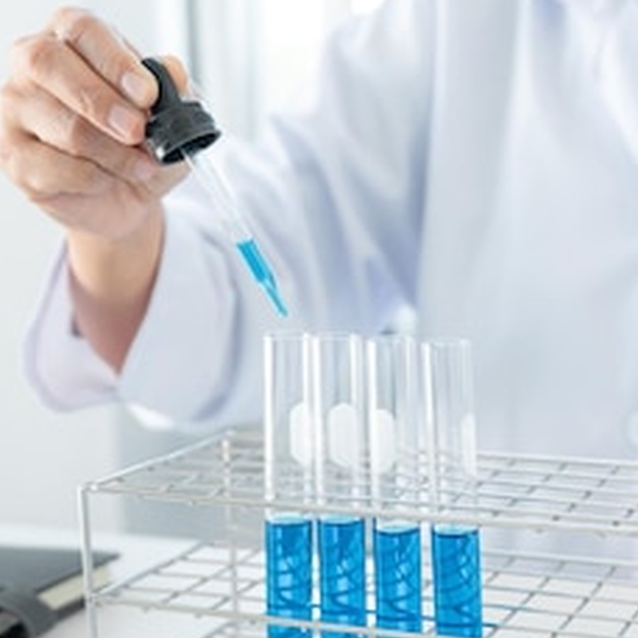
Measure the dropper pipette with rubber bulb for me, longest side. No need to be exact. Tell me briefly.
I'd say 0.10 metres.
